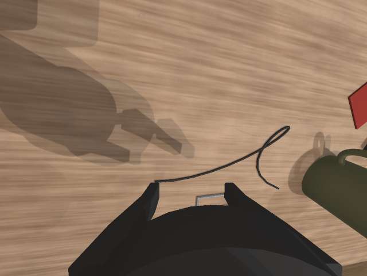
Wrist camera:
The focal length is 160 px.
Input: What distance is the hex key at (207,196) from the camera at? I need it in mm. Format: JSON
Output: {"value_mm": 251}
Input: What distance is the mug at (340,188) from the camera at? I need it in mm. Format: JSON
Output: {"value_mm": 240}
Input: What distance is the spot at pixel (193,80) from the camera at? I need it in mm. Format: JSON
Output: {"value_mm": 192}
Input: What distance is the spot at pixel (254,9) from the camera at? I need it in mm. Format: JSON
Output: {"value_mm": 182}
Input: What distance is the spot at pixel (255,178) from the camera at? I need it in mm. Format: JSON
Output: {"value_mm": 266}
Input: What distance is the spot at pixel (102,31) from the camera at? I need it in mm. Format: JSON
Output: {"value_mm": 157}
